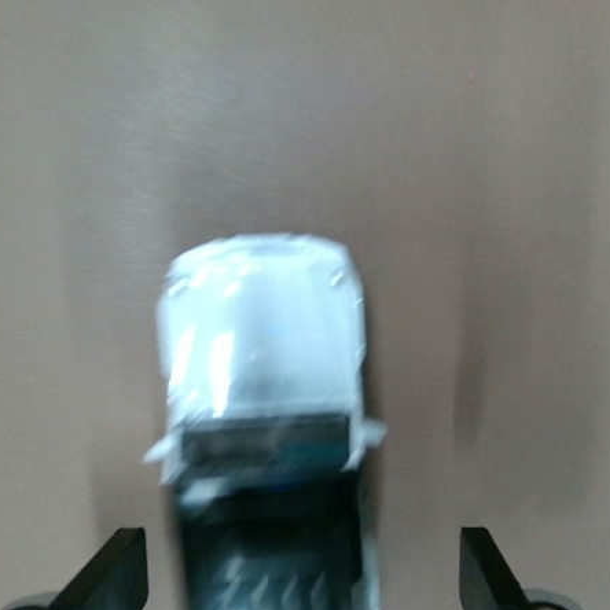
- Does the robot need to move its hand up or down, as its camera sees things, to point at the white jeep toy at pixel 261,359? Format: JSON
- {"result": "up"}
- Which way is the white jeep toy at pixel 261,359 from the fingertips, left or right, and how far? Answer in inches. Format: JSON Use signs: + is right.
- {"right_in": -0.4}
